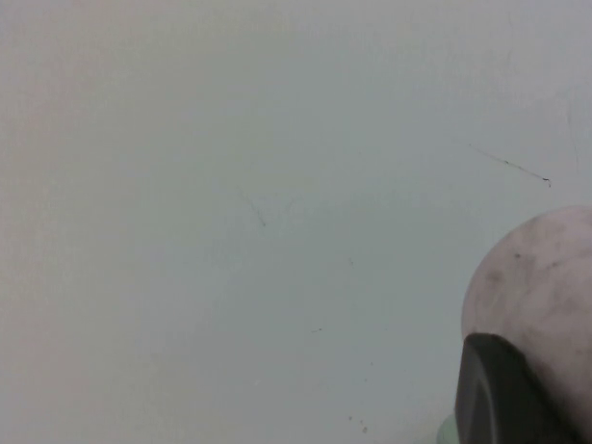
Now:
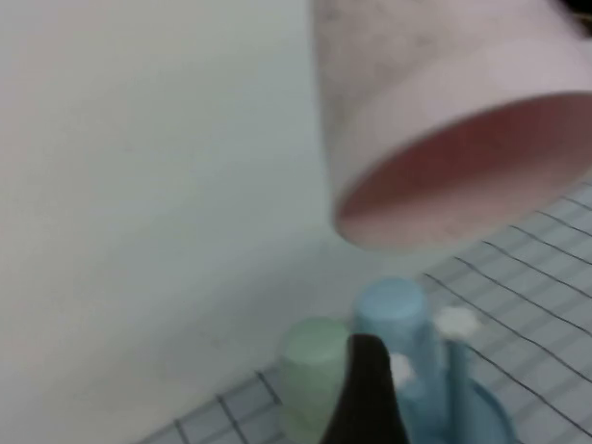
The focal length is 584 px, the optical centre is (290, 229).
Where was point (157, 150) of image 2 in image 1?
[286, 220]
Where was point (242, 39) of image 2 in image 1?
[367, 103]
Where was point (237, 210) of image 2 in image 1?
[369, 278]
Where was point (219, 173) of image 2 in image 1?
[350, 240]
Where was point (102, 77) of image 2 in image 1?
[232, 153]
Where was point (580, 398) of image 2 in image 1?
out of view
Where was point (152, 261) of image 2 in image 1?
[284, 334]
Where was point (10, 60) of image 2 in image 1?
[148, 143]
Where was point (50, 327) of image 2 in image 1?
[187, 404]
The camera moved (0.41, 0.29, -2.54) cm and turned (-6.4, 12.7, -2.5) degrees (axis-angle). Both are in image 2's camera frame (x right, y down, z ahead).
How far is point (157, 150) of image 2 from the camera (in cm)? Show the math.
Same point in image 1: (286, 220)
Lens distortion: small
Without the rotation = (286, 220) rotated by (6.4, -12.7, 2.5) degrees = (155, 150)
Disparity in x = 155 - 157 = -2 px, too small to triangulate
Estimated depth ≈ 50.5 cm
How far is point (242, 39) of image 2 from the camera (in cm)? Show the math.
Same point in image 1: (367, 103)
Lens distortion: small
Without the rotation = (367, 103) rotated by (6.4, -12.7, 2.5) degrees = (244, 34)
Disparity in y = 34 - 39 = -5 px, too small to triangulate
Estimated depth ≈ 51.2 cm
